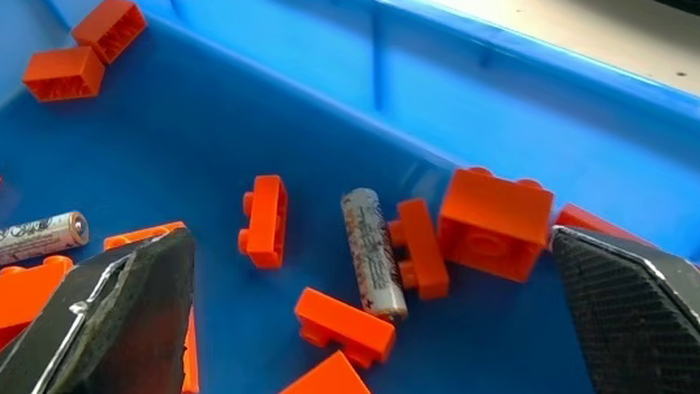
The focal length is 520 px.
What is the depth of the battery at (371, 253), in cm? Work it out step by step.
Actual size ≈ 4.5 cm
Edge pixels: (356, 189), (387, 318)
Apparent size = √((387 − 356)² + (318 − 189)²) = 133 px
Depth = focal length × actual size / apparent size = 520 × 4.5 / 133 = 17.6 cm
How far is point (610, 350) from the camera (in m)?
0.08
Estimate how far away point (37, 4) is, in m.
0.23
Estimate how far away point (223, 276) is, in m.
0.18
